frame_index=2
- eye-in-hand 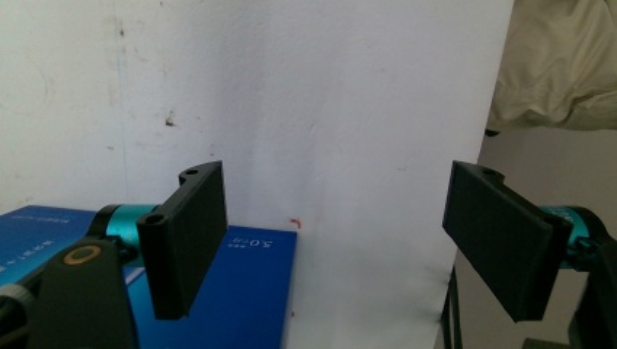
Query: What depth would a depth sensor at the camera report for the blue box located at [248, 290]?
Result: Approx. 19.4 cm.
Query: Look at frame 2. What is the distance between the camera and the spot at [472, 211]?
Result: Approx. 9.3 cm.
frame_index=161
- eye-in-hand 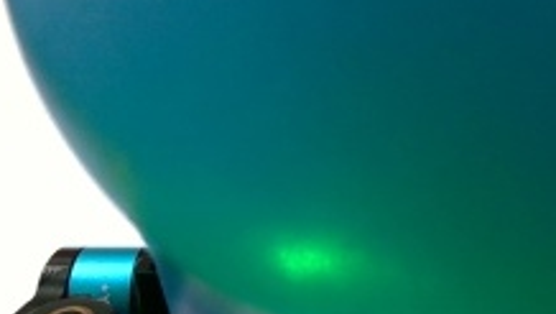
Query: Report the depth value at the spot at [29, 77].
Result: Approx. 26.6 cm.
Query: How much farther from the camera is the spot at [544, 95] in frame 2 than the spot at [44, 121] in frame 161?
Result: 9.7 cm.
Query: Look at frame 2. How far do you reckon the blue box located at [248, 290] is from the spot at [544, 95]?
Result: Approx. 36.8 cm.
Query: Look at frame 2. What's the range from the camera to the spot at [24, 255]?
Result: Approx. 20.4 cm.
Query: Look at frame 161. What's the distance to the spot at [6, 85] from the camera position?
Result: Approx. 26.3 cm.
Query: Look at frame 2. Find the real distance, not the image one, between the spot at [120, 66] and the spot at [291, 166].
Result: Approx. 15.8 cm.
